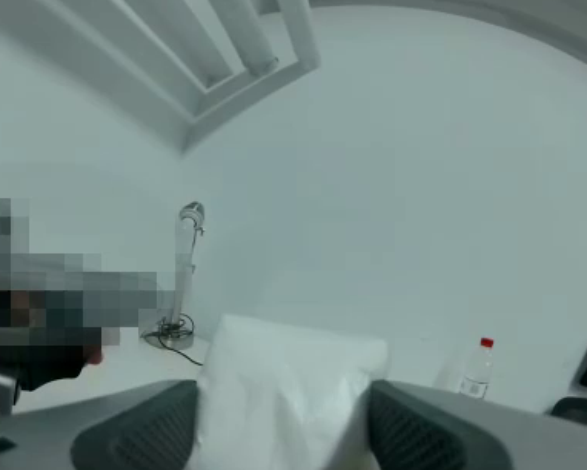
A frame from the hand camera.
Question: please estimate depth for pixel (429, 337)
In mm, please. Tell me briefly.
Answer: 566 mm, roughly.

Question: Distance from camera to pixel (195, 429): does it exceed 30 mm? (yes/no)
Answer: yes

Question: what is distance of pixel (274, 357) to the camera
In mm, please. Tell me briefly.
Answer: About 91 mm.

